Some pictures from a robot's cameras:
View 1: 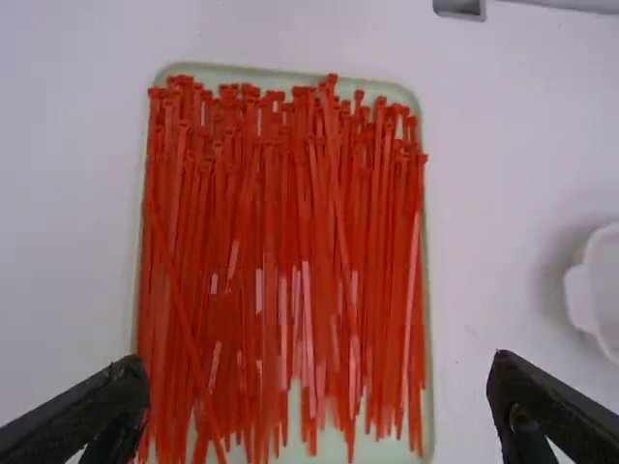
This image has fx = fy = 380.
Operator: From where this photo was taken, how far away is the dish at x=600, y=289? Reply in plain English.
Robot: It's 39.7 centimeters away.
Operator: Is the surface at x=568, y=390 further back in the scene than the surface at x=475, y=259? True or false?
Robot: False
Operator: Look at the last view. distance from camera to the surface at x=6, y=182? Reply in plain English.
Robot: It's about 31.7 centimeters away.
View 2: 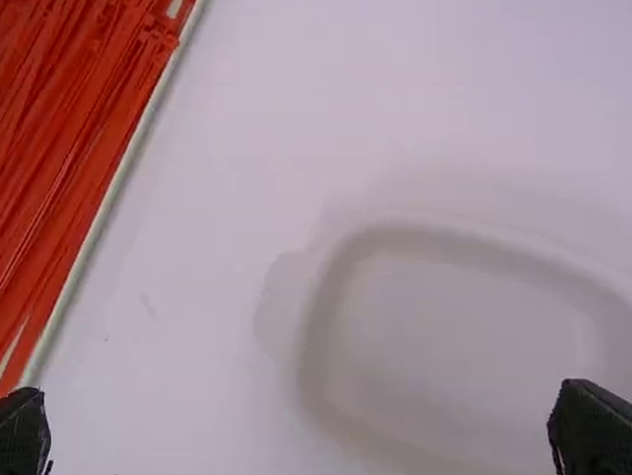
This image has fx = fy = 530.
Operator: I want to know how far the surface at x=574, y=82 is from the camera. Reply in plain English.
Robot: It's roughly 35.3 centimeters from the lens.
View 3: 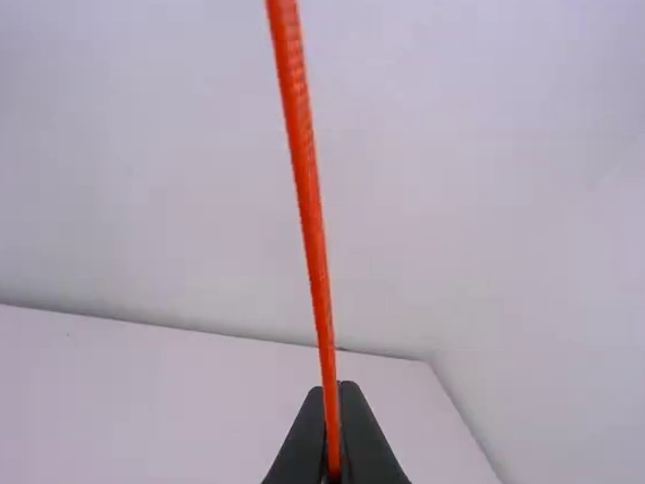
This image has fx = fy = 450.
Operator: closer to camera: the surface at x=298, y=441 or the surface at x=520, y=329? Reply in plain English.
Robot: The surface at x=298, y=441 is in front.
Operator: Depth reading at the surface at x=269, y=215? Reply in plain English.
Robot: About 58.1 centimeters from the camera.
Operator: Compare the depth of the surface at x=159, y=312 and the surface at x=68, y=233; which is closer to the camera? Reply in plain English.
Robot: Looks like the surface at x=68, y=233.
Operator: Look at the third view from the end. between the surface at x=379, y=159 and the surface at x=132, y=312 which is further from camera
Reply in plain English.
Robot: Farther: the surface at x=379, y=159
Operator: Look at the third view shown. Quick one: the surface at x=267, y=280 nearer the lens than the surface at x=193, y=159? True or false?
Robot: False
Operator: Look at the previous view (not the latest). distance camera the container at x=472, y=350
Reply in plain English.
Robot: Somewhere near 31.9 centimeters.
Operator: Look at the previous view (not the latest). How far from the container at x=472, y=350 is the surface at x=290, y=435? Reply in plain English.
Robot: That's roughly 12.0 centimeters.
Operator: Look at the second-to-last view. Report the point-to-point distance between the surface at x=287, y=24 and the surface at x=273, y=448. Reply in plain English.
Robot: About 28.1 centimeters.
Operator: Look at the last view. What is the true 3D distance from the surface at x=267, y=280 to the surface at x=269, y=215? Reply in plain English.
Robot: About 11.5 centimeters apart.
